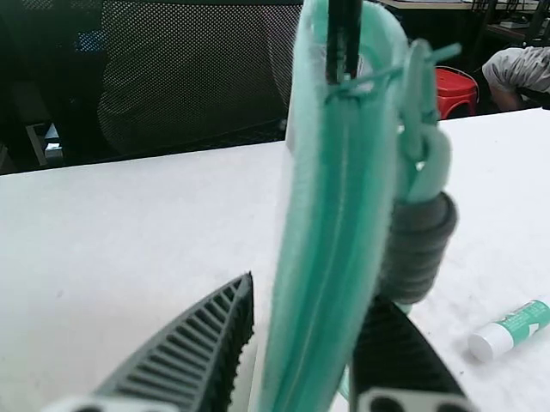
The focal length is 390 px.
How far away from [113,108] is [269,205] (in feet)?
1.217

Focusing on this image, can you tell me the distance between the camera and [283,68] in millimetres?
662

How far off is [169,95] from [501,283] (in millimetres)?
521

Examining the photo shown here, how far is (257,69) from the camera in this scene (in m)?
0.638

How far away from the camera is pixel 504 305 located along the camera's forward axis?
1.015 feet

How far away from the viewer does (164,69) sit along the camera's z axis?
22.39 inches

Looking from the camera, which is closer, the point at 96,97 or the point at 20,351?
the point at 20,351

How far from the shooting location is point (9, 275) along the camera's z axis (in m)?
0.310

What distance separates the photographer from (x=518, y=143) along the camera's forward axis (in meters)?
0.546

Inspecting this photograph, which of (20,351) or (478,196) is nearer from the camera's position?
(20,351)

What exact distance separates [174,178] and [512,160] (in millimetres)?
427

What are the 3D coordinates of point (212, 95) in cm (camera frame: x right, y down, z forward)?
(-10.5, -18.5, 64.4)

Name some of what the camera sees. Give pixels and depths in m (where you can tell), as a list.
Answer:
- pouch [331, 223]
- mesh chair [190, 77]
- red stool [455, 87]: 1.728 m
- green label [511, 329]: 0.273 m

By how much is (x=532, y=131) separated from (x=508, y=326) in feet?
1.395

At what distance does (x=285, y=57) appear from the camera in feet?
2.095

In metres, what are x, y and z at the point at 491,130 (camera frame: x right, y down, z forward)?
(0.320, -0.114, 0.577)

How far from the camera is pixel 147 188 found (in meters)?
0.415

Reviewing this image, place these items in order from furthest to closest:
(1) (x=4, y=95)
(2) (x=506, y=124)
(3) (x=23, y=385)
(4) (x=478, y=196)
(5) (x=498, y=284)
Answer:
(1) (x=4, y=95) → (2) (x=506, y=124) → (4) (x=478, y=196) → (5) (x=498, y=284) → (3) (x=23, y=385)
